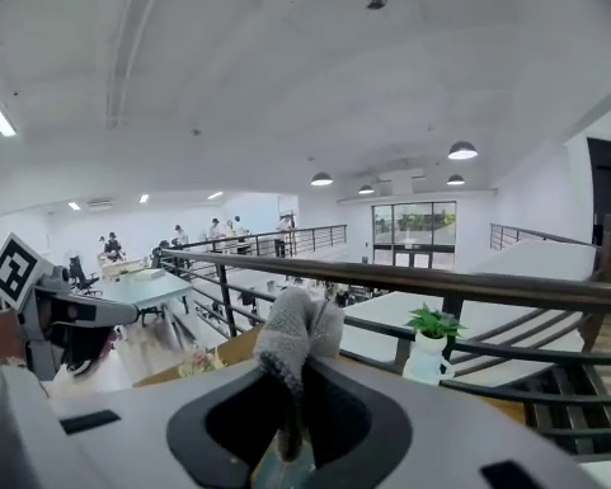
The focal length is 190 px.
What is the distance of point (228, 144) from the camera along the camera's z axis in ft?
10.554

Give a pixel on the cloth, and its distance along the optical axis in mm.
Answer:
(291, 321), 102 mm

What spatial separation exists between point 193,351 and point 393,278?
65.4 centimetres

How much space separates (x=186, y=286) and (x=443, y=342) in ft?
5.540

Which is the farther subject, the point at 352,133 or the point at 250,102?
the point at 352,133

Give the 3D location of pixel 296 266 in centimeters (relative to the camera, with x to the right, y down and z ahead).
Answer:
(-3.7, 9.1, 81.0)

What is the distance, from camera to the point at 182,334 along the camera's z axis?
1.932 m

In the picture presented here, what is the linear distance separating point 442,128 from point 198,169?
4.745 meters

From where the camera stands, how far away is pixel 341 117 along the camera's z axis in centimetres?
331.4

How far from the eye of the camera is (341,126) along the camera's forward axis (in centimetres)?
356.7

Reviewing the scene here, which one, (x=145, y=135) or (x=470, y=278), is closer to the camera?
(x=470, y=278)

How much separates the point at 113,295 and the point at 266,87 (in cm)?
325.8

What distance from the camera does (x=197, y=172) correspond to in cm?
325.6

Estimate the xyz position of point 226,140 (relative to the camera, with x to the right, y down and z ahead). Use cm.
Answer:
(-139.8, -192.2, 315.2)

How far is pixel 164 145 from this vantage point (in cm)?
257.9

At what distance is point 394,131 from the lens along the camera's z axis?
3.569m

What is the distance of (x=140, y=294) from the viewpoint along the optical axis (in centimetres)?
124.0

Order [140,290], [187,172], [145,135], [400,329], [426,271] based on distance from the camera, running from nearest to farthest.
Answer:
[426,271] → [400,329] → [140,290] → [145,135] → [187,172]
